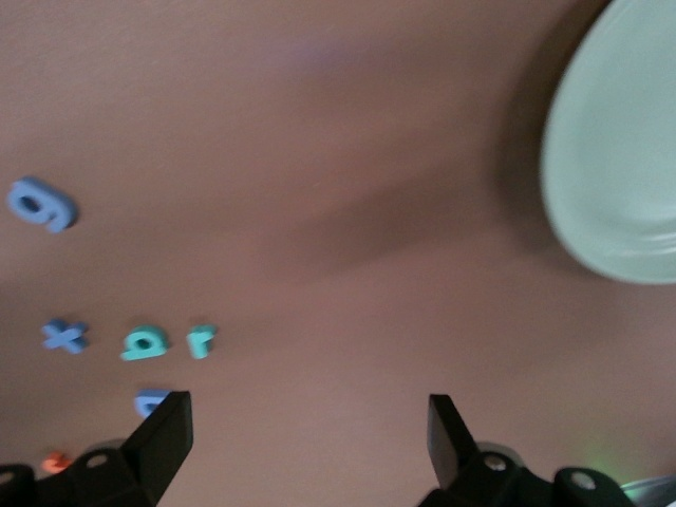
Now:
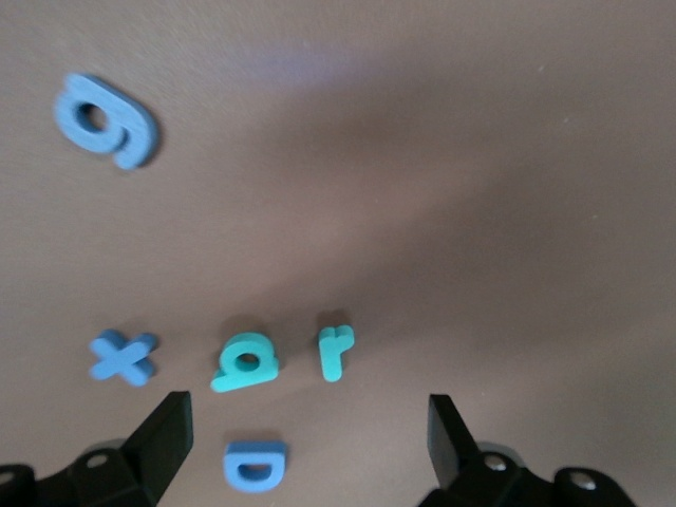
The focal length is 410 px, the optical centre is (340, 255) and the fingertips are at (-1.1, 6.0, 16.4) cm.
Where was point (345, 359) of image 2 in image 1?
[210, 345]
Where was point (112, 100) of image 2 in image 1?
[43, 194]
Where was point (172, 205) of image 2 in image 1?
[89, 250]
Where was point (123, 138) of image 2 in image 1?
[51, 215]
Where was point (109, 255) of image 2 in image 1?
[50, 276]
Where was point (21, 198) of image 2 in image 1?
out of view
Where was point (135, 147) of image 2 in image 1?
[60, 219]
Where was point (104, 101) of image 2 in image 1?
[37, 195]
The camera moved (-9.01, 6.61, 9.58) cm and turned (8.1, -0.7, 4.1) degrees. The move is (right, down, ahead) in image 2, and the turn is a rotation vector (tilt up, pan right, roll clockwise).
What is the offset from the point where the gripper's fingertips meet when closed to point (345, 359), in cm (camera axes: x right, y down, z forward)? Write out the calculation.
Same point in image 1: (210, 345)
Lens distortion: small
Without the rotation = (210, 345) rotated by (-8.1, 0.7, -4.1) degrees = (219, 417)
Shift in x = 219 − 345 = -126 px
Pixels from centre = 219 − 340 = -121 px
Depth = (focal length × move right − pixels from centre × move ahead) ÷ shift = (410 × (-9.01) − (-121) × 9.58) ÷ (-126) = (-3694.1 − (-1159.18)) ÷ (-126) = -2534.92 ÷ (-126) = 20.1 cm
Right of the camera = (x − centre x) × depth ÷ focal length = (345 − 340) × 20.1 ÷ 410 = 0.2 cm
Down from the camera = (y − centre y) × depth ÷ focal length = (359 − 255) × 20.1 ÷ 410 = 5.1 cm
Offset = (right, down, depth) − fingertips = (0.2, 5.1, 20.1) − (-1.1, 6.0, 16.4) = (1.3, -0.9, 3.7) cm
Between the fingers? no
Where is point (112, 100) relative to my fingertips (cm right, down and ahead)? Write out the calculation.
Same point in image 1: (43, 194)
Lens distortion: small
Without the rotation = (43, 194) rotated by (-8.1, 0.7, -4.1) degrees = (51, 273)
Shift in y = 273 − 100 = 173 px
Pixels from centre = 273 − 255 = 18 px
Depth = (focal length × move down − pixels from centre × move ahead) ÷ shift = (410 × 6.61 − 18 × 9.58) ÷ 173 = (2710.1 − 172.44) ÷ 173 = 2537.66 ÷ 173 = 14.7 cm
Right of the camera = (x − centre x) × depth ÷ focal length = (112 − 340) × 14.7 ÷ 410 = -8.2 cm
Down from the camera = (y − centre y) × depth ÷ focal length = (100 − 255) × 14.7 ÷ 410 = -5.6 cm
Offset = (right, down, depth) − fingertips = (-8.2, -5.6, 14.7) − (-1.1, 6.0, 16.4) = (-7.1, -11.6, -1.7) cm
Between the fingers? no
